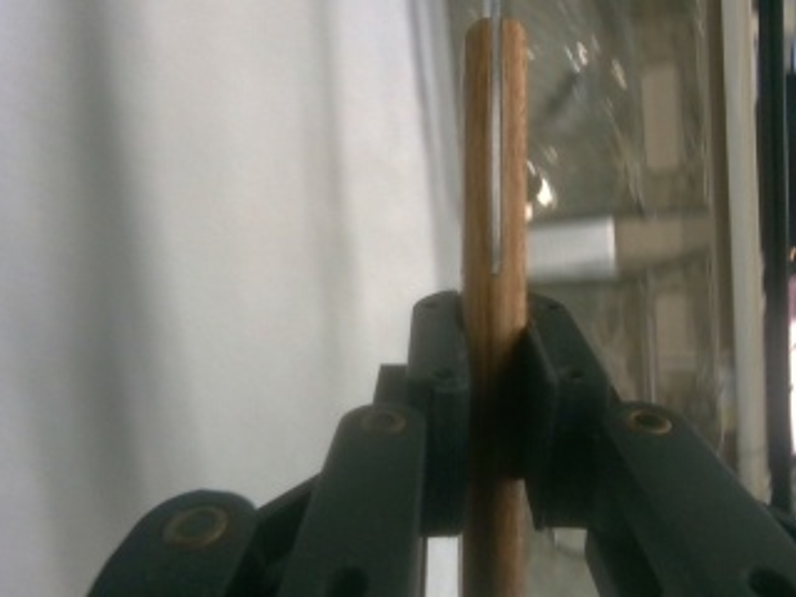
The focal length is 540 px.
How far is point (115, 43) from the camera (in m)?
0.117
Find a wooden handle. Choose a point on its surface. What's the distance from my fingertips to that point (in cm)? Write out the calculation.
Where the fingertips would meet: pixel (479, 330), depth ~ 11.2 cm
Wooden handle: pixel (493, 292), depth ~ 8.8 cm
Forward = object depth - fingertip depth = 8.8 - 11.2 = -2.4 cm
Right of the fingertips ~ 0.0 cm
Down from the fingertips ~ -0.8 cm
Straight-line distance = sqrt(forward**2 + right**2 + down**2) = sqrt((-2.4)**2 + 0.0**2 + (-0.8)**2) = 2.5 cm
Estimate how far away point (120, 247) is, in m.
0.116
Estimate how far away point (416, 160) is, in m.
0.215
